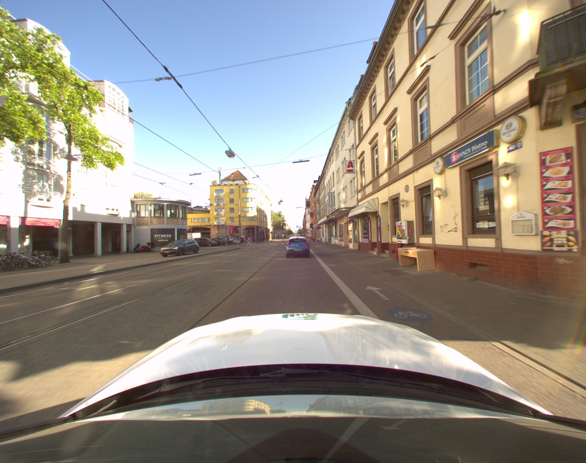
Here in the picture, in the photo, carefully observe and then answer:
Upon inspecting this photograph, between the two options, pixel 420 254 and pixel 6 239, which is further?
pixel 6 239

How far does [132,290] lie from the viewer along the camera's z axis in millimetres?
6962

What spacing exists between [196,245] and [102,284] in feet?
50.9

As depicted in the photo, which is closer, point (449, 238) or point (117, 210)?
point (449, 238)

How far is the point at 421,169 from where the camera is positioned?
30.0 feet

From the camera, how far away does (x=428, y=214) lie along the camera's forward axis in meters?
9.57

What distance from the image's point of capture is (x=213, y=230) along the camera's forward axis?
63973 millimetres

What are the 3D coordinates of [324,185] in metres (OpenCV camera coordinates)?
(5.27, -8.40, 42.15)

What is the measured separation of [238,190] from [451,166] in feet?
203

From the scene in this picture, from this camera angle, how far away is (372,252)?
1543 centimetres

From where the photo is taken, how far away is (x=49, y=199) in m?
17.9

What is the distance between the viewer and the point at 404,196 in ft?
35.1

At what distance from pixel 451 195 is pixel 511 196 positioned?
6.92ft

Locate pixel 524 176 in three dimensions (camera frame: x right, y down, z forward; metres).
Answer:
(5.20, -1.21, 5.01)

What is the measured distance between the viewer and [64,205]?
53.0 feet

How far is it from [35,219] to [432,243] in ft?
89.2

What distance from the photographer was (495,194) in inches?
226

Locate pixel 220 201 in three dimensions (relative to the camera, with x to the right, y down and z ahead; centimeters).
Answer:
(-2257, -839, 6459)

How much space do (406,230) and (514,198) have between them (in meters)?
4.68

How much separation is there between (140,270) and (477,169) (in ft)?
50.6

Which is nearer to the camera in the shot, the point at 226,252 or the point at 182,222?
the point at 226,252

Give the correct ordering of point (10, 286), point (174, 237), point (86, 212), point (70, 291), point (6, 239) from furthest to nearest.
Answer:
point (174, 237) > point (86, 212) > point (6, 239) > point (10, 286) > point (70, 291)

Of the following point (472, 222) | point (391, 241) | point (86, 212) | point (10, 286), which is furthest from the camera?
point (86, 212)
